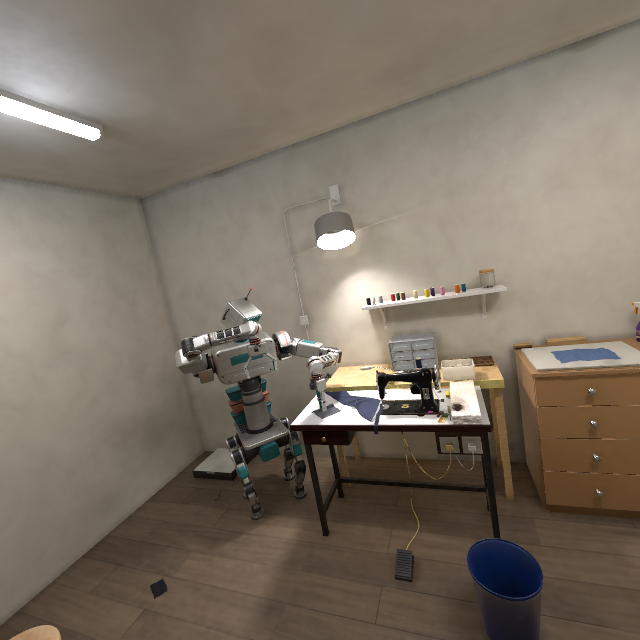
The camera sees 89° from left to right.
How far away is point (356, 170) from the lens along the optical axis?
7.435 ft

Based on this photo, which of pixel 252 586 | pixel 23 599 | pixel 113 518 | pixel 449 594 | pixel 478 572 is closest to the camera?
pixel 478 572

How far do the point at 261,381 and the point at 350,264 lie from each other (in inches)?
43.70

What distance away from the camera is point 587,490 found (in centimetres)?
172.2

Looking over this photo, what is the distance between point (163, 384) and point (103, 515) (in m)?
1.03

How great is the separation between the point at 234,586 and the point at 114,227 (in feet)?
8.83

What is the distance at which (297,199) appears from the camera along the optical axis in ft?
8.05

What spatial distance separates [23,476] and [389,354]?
8.026 feet

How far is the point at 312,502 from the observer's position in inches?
89.75

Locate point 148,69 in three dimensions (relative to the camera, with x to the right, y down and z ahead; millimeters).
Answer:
(-708, -1034, 1346)

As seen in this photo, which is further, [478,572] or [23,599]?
[23,599]

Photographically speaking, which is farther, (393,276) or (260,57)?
(393,276)

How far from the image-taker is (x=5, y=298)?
197.7 centimetres

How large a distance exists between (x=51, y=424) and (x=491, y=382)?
2.74 m

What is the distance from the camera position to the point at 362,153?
223.0 cm

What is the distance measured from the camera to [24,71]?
1233mm

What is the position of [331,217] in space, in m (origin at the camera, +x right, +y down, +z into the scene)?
(0.073, -0.655, 2.084)

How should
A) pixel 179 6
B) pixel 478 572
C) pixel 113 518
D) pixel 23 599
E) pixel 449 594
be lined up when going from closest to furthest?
pixel 179 6
pixel 478 572
pixel 449 594
pixel 23 599
pixel 113 518

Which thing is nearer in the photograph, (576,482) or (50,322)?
(576,482)

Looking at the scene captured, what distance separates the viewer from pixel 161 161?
2.25 metres

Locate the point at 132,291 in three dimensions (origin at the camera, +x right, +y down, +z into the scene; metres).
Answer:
(-1.597, -0.243, 2.779)

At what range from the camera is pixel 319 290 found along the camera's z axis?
8.335 ft

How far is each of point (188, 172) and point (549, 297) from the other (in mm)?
2700
